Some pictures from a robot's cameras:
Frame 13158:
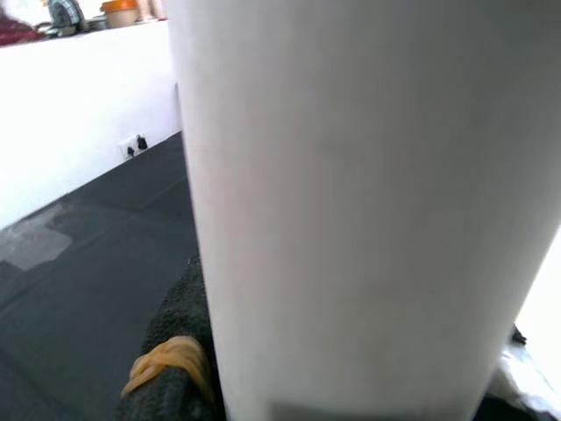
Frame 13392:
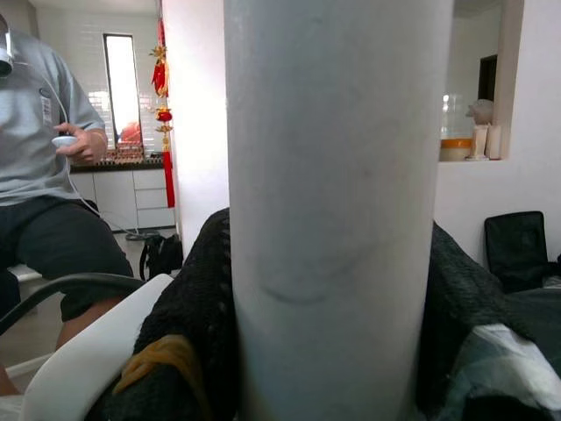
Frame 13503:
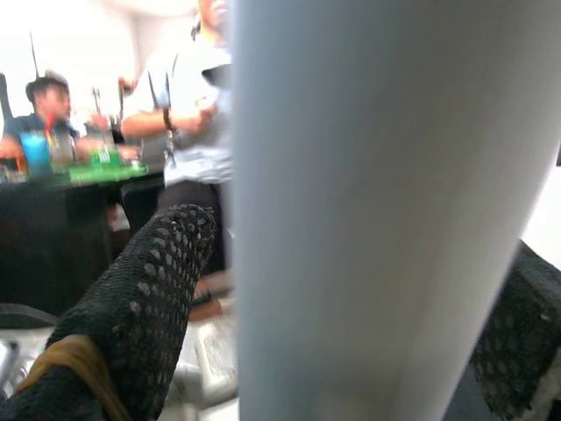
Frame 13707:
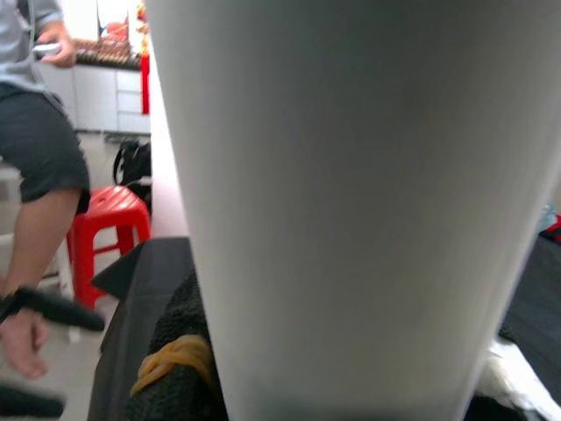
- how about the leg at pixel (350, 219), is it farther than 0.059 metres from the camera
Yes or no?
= no
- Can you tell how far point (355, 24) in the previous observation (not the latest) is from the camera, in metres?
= 0.042
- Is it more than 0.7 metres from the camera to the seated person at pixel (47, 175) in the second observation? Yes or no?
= yes
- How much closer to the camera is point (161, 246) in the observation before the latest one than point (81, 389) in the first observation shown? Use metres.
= 0.264
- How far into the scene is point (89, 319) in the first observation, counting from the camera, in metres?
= 0.410
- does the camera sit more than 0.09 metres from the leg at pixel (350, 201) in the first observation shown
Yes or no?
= no
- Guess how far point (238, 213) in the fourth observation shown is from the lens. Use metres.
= 0.048
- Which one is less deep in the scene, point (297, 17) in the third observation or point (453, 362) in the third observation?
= point (297, 17) in the third observation
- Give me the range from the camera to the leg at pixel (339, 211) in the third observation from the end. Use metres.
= 0.052
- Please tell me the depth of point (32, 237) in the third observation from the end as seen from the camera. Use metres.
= 0.886
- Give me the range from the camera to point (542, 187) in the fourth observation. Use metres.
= 0.047
